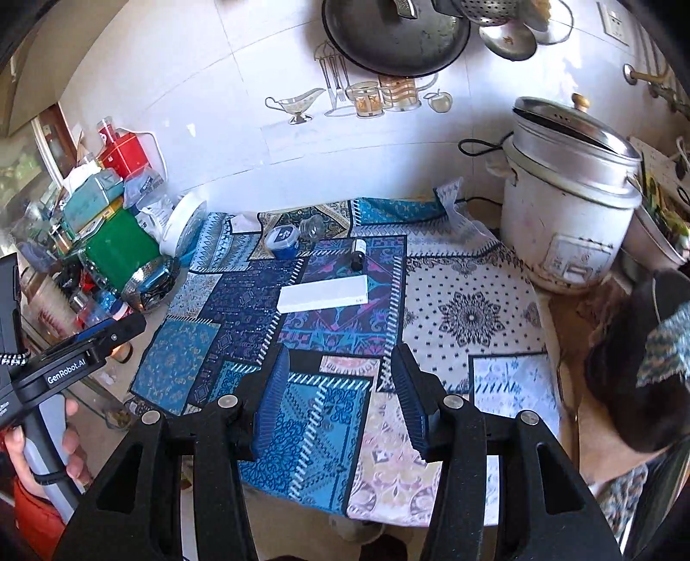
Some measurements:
So how long's the white box located at x=348, y=291 (centimeters)? Number only.
15.6

